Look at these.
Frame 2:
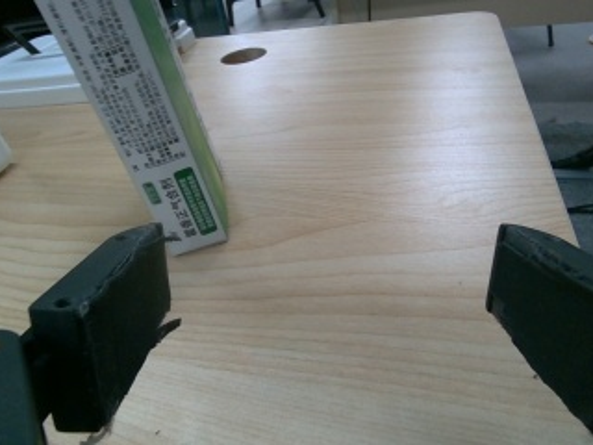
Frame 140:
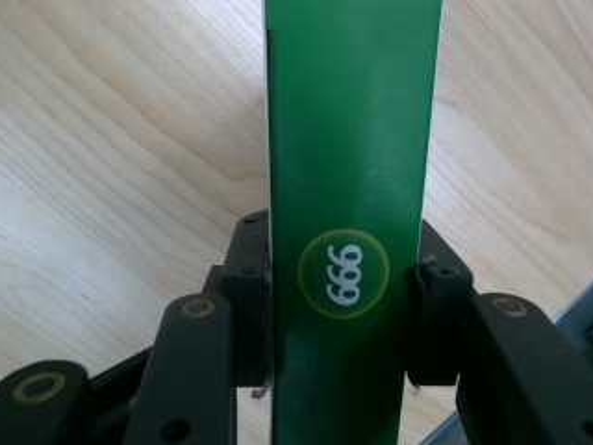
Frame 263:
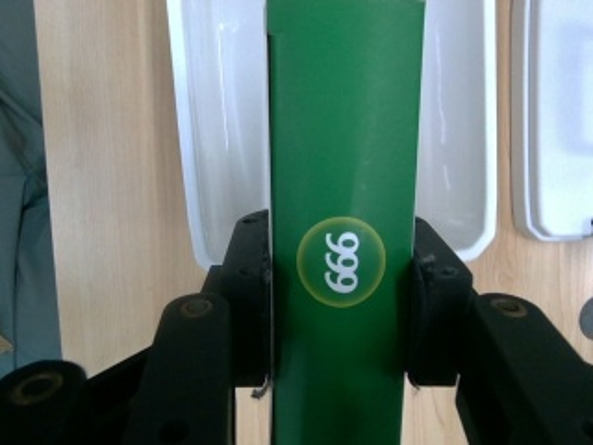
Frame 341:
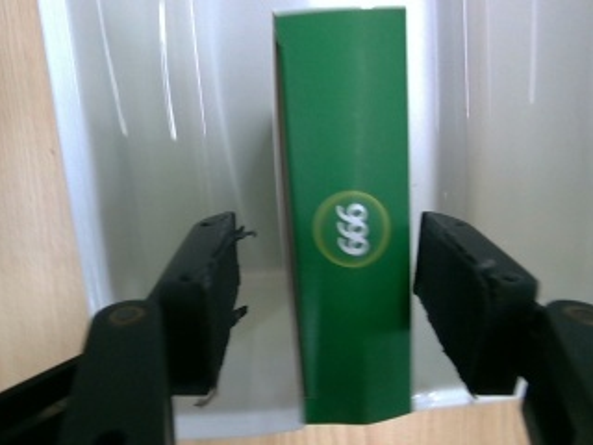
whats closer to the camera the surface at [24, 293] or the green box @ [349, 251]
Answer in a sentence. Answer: The green box @ [349, 251] is closest.
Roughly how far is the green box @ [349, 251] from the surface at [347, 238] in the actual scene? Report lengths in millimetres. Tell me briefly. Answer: 3mm or so.
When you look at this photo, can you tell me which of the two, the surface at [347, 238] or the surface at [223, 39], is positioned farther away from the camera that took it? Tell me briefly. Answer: The surface at [223, 39], I'd say.
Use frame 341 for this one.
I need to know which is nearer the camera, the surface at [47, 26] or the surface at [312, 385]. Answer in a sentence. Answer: The surface at [312, 385] is closest.
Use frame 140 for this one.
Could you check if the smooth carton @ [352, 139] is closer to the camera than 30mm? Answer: nope
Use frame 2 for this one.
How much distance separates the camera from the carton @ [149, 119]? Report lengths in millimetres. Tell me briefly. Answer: Around 152mm.
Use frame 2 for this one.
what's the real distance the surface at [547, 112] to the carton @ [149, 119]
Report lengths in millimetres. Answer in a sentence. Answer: I'd say 1620mm.
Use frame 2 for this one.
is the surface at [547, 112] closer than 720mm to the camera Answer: nope
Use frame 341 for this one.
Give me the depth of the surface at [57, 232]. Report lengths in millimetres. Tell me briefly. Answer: Somewhere near 228mm.
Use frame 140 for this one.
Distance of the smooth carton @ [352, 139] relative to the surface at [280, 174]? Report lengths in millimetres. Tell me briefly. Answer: About 15mm.
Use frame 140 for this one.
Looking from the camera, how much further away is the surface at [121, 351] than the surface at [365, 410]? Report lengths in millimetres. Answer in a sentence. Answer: The surface at [121, 351] is farther by 135mm.
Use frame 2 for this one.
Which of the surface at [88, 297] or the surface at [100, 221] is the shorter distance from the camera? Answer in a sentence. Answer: The surface at [88, 297] is the nearer one.
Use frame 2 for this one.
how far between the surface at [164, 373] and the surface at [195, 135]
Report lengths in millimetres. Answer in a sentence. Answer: That's roughly 96mm.
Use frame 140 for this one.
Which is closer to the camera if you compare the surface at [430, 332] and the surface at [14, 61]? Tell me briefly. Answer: Looks like the surface at [430, 332].
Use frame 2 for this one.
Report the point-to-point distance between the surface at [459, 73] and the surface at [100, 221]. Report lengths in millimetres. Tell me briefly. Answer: 272mm or so.
